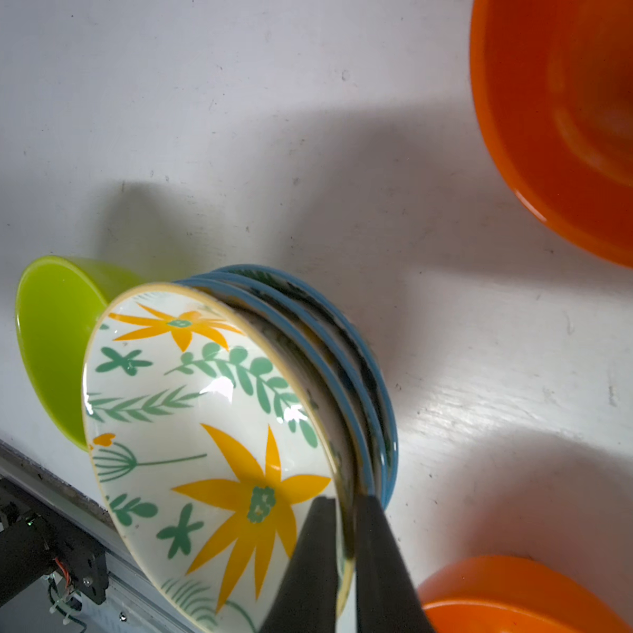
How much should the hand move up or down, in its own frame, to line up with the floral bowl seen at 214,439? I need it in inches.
1.3 in down.
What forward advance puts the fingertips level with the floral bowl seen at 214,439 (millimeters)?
60 mm.
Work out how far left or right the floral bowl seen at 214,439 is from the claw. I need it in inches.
2.4 in left.
